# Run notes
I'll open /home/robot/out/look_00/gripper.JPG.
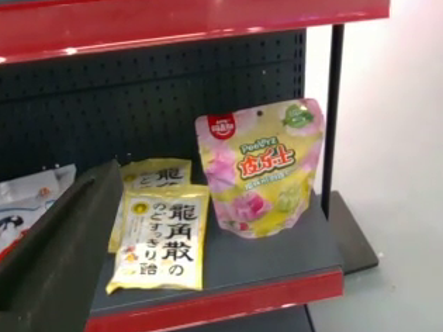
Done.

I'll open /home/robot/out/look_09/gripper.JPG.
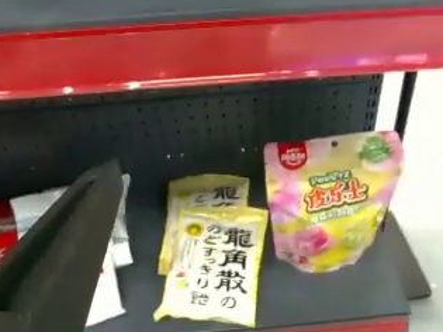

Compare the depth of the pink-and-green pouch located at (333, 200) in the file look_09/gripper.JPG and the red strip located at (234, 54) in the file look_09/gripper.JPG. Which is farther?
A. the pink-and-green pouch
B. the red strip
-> A.
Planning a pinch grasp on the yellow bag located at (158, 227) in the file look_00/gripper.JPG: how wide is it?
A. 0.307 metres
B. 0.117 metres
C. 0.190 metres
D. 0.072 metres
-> B.
